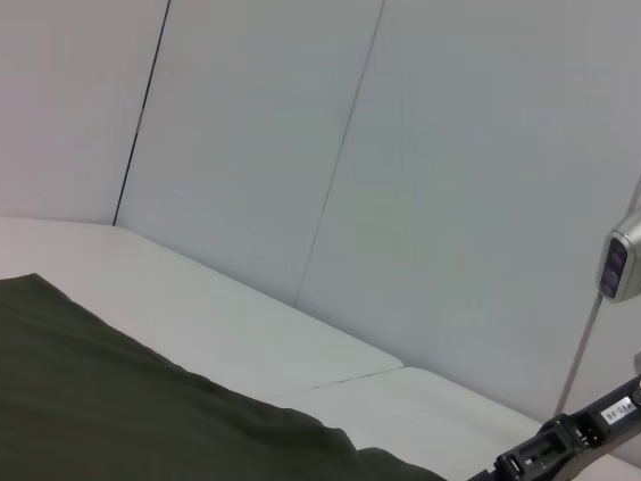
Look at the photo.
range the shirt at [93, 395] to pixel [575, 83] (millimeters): 583
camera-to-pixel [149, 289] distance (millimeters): 820
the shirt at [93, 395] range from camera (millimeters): 501
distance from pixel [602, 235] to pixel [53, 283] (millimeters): 581
